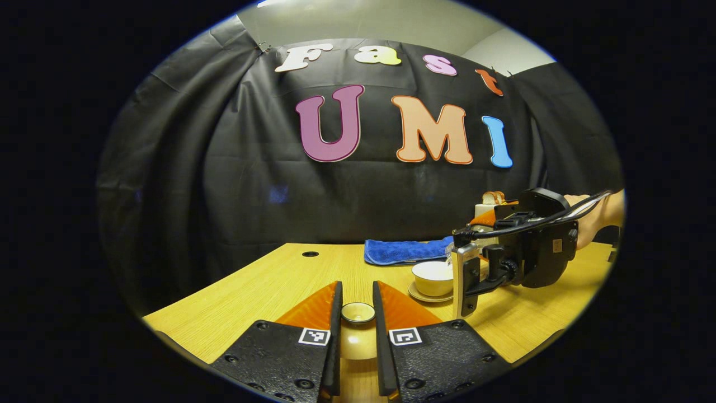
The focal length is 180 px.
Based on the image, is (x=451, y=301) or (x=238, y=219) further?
(x=238, y=219)

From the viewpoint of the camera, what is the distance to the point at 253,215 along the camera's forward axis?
1.840 feet

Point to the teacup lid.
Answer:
(358, 312)

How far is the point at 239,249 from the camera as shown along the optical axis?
51.8cm

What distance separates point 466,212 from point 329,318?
69.2 centimetres

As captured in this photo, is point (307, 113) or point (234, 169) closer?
point (234, 169)

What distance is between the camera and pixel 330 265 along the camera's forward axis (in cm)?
43.2

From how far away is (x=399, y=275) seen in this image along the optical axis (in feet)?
1.194

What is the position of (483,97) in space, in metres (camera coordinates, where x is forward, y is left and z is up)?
(0.569, -0.590, 0.595)

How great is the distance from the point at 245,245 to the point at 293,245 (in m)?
0.185

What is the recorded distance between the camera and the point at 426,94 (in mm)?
561

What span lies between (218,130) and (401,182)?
711 millimetres

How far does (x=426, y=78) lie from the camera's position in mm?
556

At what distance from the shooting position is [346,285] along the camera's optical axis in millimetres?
311

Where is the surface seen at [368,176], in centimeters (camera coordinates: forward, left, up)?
(60.3, -2.3, 10.9)

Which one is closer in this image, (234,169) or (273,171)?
(234,169)

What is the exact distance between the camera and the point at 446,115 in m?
0.561

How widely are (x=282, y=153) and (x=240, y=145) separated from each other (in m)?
0.170
